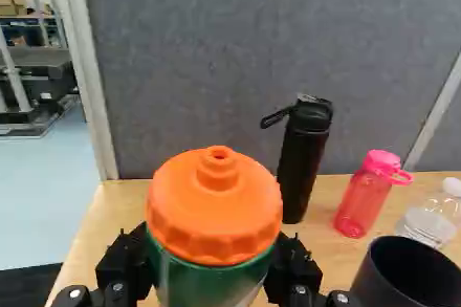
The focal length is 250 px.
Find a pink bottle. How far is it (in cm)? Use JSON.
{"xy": [381, 170], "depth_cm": 42.0}
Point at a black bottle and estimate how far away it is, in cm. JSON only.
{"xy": [307, 130], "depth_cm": 41.3}
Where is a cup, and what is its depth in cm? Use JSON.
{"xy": [410, 287], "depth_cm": 29.0}
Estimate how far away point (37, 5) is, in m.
3.089
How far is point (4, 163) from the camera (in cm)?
197.2
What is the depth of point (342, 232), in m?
0.508
